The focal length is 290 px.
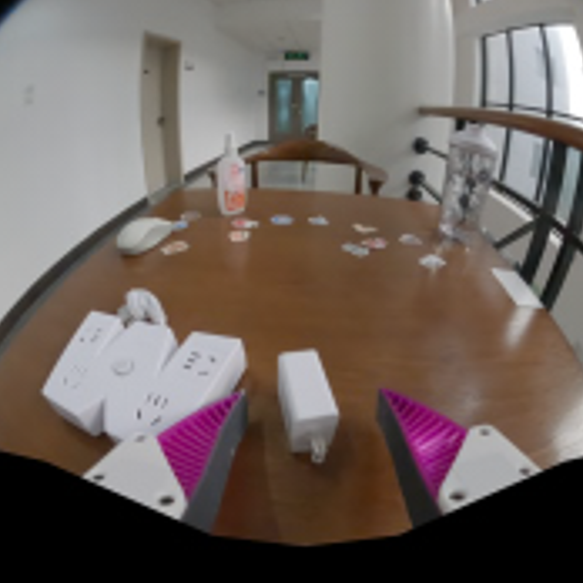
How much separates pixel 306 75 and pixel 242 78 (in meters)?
1.696

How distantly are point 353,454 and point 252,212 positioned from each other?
454 millimetres

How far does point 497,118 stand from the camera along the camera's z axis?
0.551m

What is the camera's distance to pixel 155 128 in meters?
3.035

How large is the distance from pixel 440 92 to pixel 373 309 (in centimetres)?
161.0

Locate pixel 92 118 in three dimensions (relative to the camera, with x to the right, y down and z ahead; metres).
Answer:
(-1.742, -1.442, 1.705)

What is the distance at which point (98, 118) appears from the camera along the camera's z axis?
178.7cm

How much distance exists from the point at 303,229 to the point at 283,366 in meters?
0.329

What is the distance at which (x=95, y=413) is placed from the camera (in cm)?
15.8

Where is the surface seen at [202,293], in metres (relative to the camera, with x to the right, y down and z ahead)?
(-0.101, 0.002, 0.323)

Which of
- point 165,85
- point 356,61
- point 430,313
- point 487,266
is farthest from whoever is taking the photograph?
point 165,85

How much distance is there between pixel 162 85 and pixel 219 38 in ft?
6.465

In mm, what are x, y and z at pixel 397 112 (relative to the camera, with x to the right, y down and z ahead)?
(542, -932, 1247)

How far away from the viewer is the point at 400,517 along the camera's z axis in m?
0.128

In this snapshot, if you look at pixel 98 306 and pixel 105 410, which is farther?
pixel 98 306

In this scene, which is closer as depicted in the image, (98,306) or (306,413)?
(306,413)

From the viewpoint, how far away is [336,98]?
4.499 feet

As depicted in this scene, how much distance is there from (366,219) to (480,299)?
10.51 inches

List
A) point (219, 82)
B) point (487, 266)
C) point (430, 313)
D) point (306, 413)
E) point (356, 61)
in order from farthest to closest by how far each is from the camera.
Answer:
point (219, 82) > point (356, 61) > point (487, 266) > point (430, 313) > point (306, 413)

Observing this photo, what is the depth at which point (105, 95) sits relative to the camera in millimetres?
1749

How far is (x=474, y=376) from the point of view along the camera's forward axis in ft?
0.713

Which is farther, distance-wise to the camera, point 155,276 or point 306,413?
point 155,276

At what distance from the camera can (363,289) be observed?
330mm
